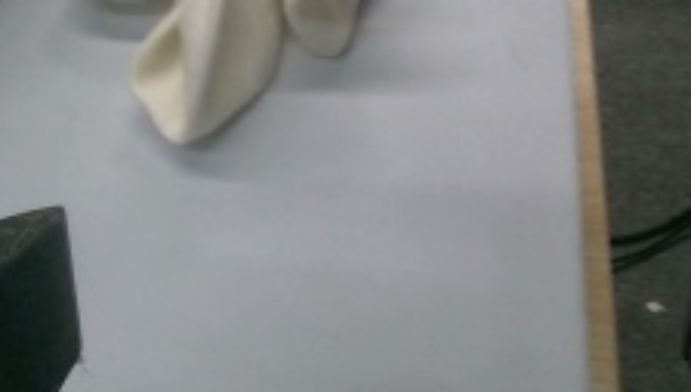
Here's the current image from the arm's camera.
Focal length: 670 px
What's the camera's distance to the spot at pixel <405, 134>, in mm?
About 177 mm.
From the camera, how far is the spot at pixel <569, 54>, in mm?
About 189 mm.
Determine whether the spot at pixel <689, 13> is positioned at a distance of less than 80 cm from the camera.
Nope.
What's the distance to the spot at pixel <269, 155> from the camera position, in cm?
About 17.9 cm.
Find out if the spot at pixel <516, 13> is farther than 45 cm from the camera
Nope.
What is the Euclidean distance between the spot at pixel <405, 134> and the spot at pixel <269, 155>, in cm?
About 3.6 cm.
